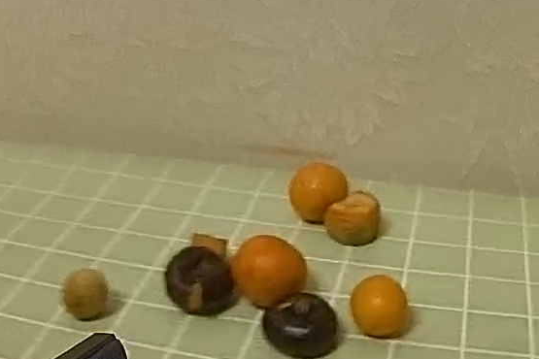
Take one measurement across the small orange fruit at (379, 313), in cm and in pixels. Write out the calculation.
Physical size ≈ 3.3 cm
Opposite edges: (379, 275), (379, 337)
Size in the image = 337 − 275 = 62 px
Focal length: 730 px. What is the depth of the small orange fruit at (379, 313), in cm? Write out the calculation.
Depth = focal length × physical size / size in the image = 730 × 3.3 / 62 = 38.9 cm
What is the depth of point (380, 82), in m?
0.530
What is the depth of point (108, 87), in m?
0.563
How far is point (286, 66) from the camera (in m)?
0.535
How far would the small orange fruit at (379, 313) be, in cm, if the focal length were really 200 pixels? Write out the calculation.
Depth = focal length × physical size / size in the image = 200 × 3.3 / 62 = 10.6 cm
